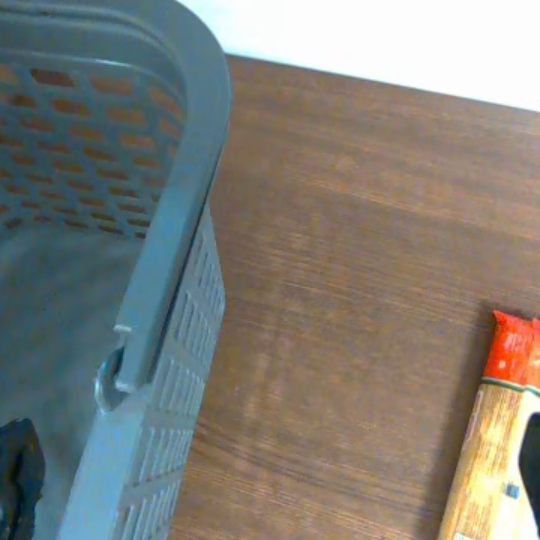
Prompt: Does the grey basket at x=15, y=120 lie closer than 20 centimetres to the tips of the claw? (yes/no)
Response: No.

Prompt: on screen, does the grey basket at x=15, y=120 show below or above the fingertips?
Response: Above.

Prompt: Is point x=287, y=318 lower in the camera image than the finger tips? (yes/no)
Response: No.

